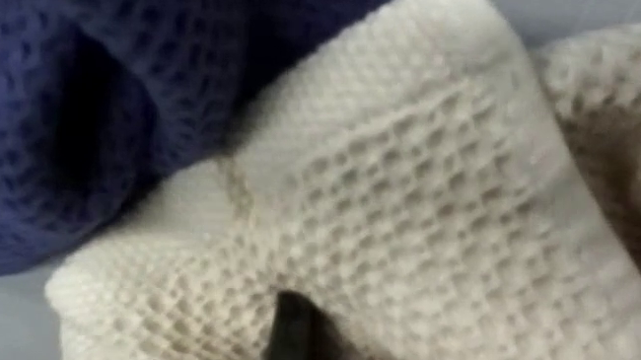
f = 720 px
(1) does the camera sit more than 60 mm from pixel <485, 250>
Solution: Yes
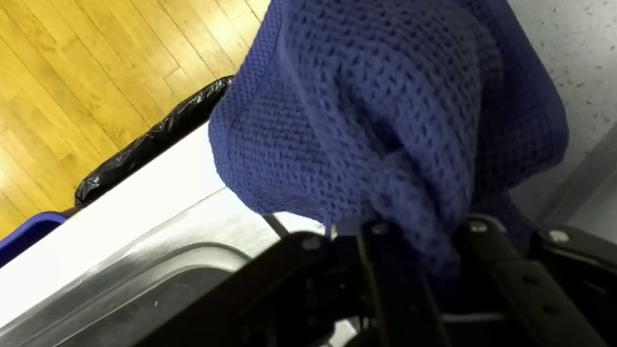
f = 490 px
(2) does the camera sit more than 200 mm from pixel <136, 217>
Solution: Yes
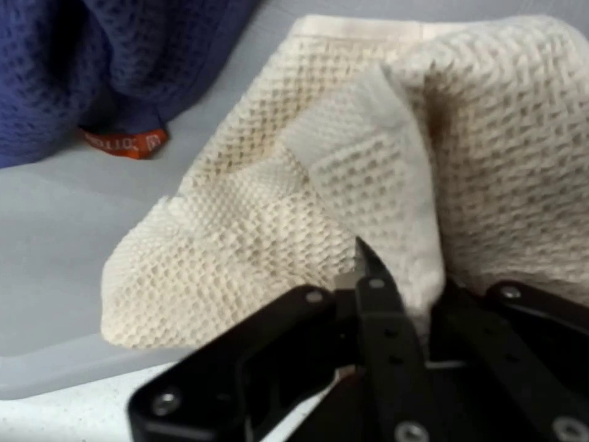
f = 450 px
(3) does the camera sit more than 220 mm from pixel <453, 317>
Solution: No
